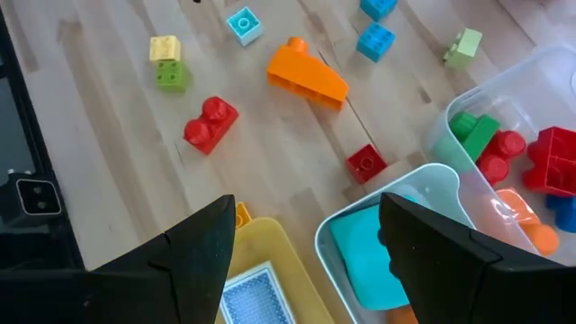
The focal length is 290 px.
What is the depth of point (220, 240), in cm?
8.6
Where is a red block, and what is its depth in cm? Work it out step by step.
Position in the image: (207, 129)
Endpoints: (193, 144), (227, 102)
Span in the image = sqrt((227 - 193)^2 + (144 - 102)^2) = 54 px
Actual span ≈ 6.0 cm
Distance = focal length * actual span / span in the image = 290 * 6.0 / 54 = 32.2 cm
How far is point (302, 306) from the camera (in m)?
0.308
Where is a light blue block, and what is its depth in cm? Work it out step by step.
Position in the image: (245, 25)
Endpoints: (234, 33), (257, 18)
Span in the image = sqrt((257 - 234)^2 + (33 - 18)^2) = 27 px
Actual span ≈ 3.3 cm
Distance = focal length * actual span / span in the image = 290 * 3.3 / 27 = 35.4 cm
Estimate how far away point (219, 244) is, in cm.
8.4
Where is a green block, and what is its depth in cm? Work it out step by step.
Position in the image: (173, 76)
Endpoints: (157, 76), (189, 76)
Span in the image = 189 - 157 = 32 px
Actual span ≈ 3.8 cm
Distance = focal length * actual span / span in the image = 290 * 3.8 / 32 = 34.4 cm
